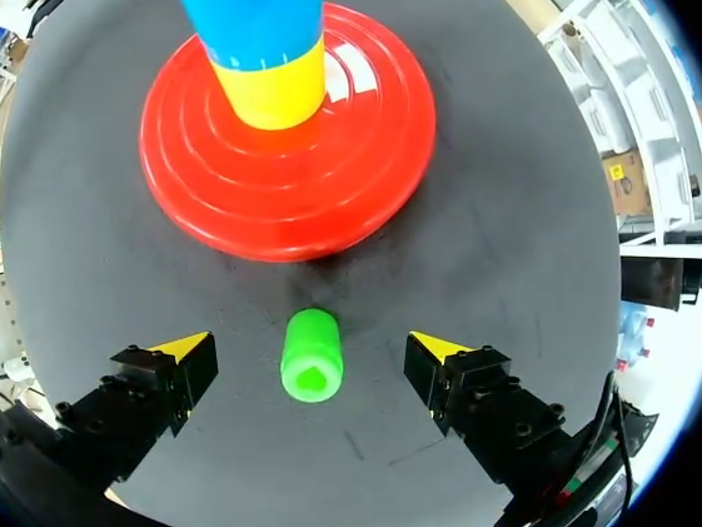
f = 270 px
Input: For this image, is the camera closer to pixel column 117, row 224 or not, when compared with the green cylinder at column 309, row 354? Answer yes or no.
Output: no
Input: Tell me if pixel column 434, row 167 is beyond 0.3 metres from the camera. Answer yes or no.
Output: no
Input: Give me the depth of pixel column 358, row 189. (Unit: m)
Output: approx. 0.114 metres
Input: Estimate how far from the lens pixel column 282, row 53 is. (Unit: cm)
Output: approx. 6.4 centimetres
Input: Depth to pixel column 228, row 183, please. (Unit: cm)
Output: approx. 10.4 centimetres
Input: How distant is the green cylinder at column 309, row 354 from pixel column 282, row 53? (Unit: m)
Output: approx. 0.104 metres
